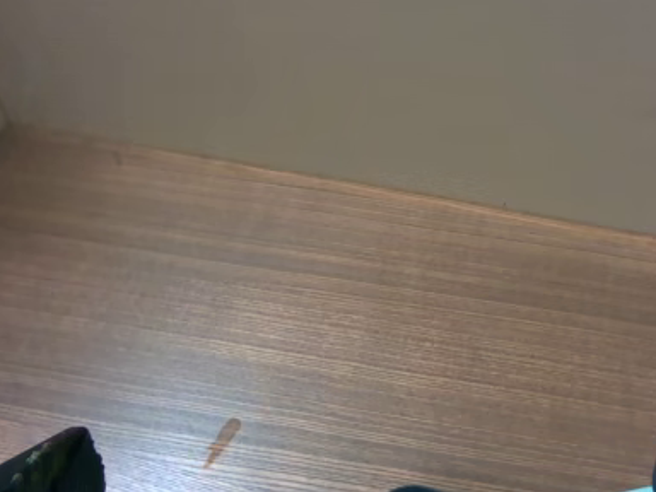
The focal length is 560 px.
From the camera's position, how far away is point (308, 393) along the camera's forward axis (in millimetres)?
377

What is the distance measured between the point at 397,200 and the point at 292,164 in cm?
10.6

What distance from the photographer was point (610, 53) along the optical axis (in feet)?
1.190

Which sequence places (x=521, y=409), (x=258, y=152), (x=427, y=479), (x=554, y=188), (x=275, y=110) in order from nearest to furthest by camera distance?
(x=427, y=479), (x=521, y=409), (x=554, y=188), (x=275, y=110), (x=258, y=152)

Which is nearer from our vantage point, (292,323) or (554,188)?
(292,323)

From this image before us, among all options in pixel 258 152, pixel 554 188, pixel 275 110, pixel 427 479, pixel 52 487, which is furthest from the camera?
pixel 258 152

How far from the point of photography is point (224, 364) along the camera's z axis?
396mm

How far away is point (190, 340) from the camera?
16.20 inches

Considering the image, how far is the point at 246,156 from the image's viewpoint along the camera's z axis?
54.1cm

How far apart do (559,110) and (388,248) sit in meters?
0.171

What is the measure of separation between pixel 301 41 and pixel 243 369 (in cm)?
25.1

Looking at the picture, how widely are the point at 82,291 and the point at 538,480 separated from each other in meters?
0.359

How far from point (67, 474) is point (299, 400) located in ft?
0.961

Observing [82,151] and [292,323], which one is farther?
[82,151]

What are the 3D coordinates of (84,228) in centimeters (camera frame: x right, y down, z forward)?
(-20.8, -1.5, 49.7)

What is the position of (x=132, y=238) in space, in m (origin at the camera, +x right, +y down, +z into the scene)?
(-0.164, -0.006, 0.486)

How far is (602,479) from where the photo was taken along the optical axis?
32.2 centimetres

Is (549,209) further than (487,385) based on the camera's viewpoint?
Yes

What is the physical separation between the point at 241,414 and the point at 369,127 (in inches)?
9.97

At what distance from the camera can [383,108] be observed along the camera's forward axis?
1.491ft

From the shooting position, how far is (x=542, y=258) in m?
0.445

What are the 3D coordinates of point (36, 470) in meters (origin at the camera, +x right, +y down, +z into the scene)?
(-0.041, 0.032, 0.082)

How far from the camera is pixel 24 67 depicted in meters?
0.552
